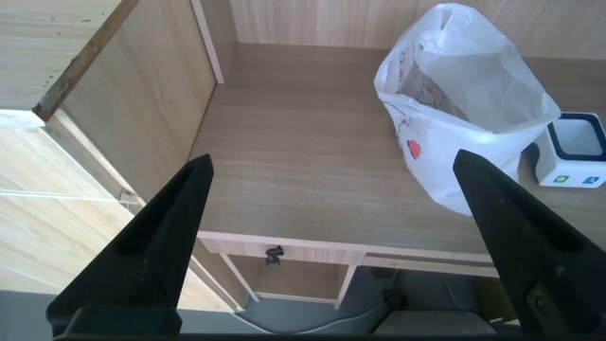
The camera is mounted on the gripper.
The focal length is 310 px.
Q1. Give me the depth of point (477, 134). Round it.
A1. Roughly 37 cm

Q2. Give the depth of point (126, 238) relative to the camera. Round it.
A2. Roughly 9 cm

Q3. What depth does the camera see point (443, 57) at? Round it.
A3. Roughly 59 cm

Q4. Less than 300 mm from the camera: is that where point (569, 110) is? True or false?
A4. False

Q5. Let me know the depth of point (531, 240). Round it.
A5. Roughly 9 cm

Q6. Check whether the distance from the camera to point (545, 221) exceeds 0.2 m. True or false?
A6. False

